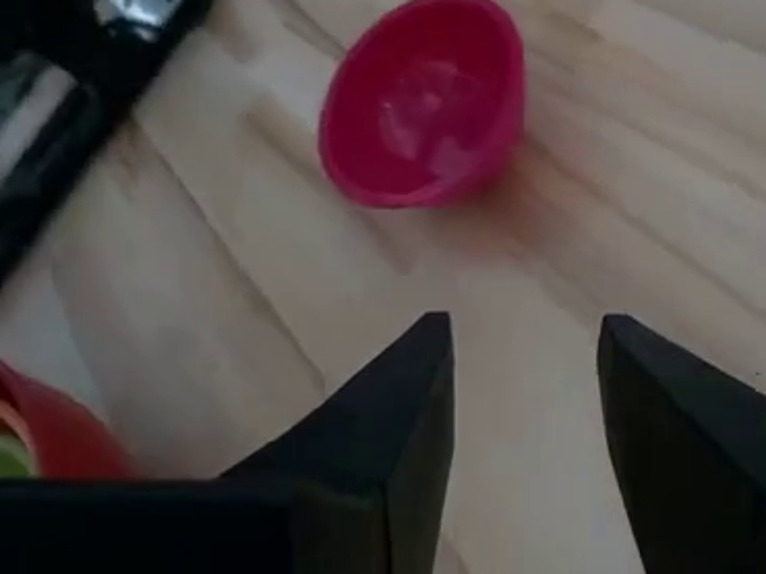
### Sideways distance, fingertips to the pink bowl located at (x=423, y=98)? No need to be exact. Use a full sentence.
The lateral shift required before the jaws line up with the pink bowl located at (x=423, y=98) is 3 centimeters to the left.

### Given the gripper's current pointing direction, how far ahead of the fingertips is the pink bowl located at (x=423, y=98)? No need to be exact. Use a full sentence.
The approach-axis offset between the TCP and the pink bowl located at (x=423, y=98) is 26 centimeters.

